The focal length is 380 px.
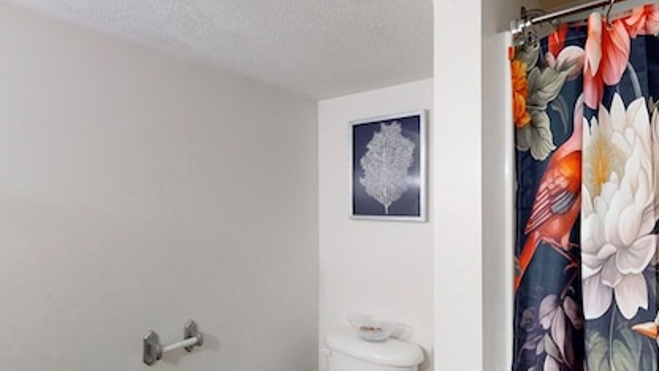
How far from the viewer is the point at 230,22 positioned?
125 cm

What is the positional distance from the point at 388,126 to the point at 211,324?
1.27 m

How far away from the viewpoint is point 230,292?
5.56 ft

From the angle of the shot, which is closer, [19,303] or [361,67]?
[19,303]

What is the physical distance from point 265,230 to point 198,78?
762 mm

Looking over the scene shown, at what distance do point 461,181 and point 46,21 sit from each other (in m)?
1.36

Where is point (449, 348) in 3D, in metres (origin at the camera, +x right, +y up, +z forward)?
(0.31, -0.43, 1.00)

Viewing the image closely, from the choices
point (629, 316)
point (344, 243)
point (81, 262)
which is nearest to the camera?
point (629, 316)

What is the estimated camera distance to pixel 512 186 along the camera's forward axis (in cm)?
106

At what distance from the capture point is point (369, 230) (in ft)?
6.62

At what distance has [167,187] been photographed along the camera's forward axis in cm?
148

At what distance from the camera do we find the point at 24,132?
1123 millimetres

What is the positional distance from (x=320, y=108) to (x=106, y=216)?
1282 mm

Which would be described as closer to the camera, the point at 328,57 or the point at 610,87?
the point at 610,87

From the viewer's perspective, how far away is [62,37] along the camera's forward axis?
48.1 inches

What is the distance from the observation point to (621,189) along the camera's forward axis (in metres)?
0.89

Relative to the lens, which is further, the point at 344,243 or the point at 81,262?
the point at 344,243

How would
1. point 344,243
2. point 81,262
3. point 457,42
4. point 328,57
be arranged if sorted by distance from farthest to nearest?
point 344,243, point 328,57, point 81,262, point 457,42

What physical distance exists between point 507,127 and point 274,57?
930mm

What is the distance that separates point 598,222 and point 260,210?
1.34 metres

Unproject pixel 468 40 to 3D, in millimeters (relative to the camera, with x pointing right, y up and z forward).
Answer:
(347, 365, 1008)

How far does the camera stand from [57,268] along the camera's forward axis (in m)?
1.17

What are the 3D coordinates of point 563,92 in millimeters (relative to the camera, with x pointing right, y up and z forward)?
(576, 227, 994)
